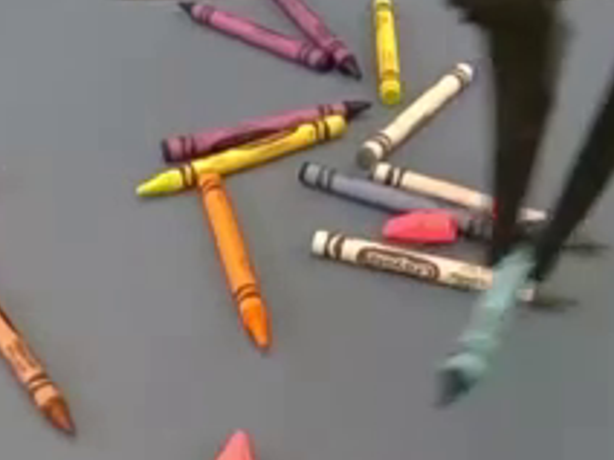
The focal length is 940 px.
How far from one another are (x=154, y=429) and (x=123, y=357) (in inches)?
1.27

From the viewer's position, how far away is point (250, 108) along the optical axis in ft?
1.367

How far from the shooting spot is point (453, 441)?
0.941ft

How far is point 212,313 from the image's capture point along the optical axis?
1.058 ft

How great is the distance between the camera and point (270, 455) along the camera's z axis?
0.914 ft

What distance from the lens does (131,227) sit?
35.5 centimetres

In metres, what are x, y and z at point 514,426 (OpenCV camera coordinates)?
(0.062, 0.060, 0.293)

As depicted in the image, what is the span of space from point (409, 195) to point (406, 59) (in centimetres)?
10.2

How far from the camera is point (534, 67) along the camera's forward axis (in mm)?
261

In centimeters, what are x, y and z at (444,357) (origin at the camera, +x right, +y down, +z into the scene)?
(4.3, 4.2, 31.3)

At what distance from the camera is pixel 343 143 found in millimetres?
399

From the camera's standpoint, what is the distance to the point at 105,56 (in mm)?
447

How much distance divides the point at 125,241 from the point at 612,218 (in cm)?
18.0

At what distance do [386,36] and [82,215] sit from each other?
0.565 feet

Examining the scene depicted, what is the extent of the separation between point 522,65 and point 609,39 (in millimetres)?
222

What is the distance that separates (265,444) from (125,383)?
0.051 m

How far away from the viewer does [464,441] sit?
11.31 inches

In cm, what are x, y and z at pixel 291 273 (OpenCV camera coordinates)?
(-0.7, 1.6, 33.9)
